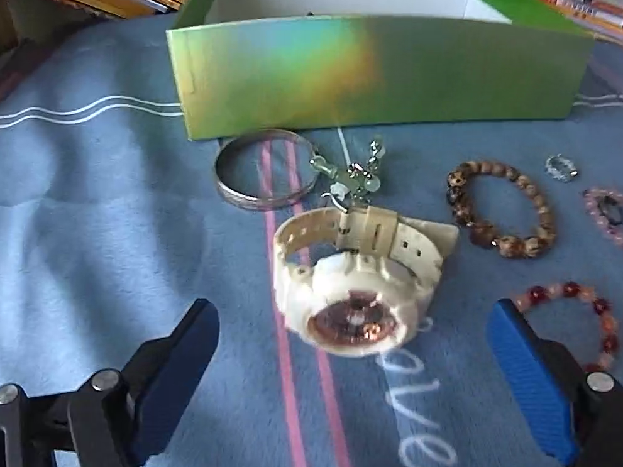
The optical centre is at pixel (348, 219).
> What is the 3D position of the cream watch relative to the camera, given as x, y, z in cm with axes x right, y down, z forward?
(0.4, 3.2, 11.8)
